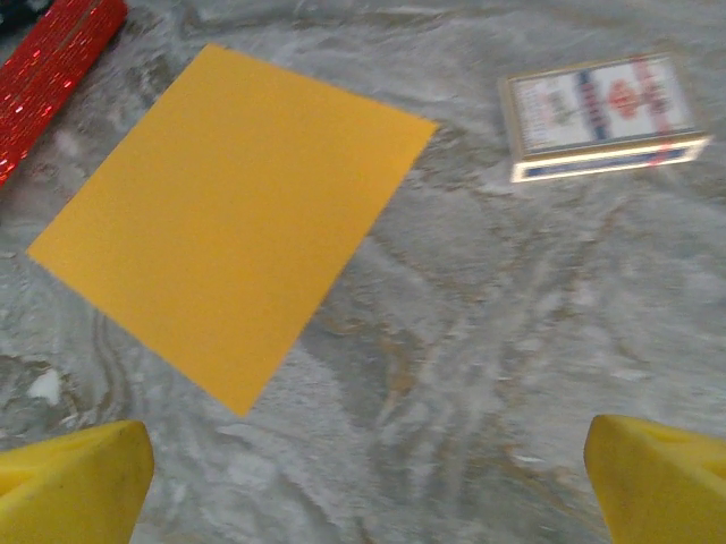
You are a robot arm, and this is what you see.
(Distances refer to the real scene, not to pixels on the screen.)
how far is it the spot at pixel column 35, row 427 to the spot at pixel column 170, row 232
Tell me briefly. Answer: approx 12.8cm
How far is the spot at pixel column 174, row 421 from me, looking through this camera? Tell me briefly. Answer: 22.4cm or so.
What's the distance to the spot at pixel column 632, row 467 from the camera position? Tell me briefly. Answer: Maybe 7.9cm.
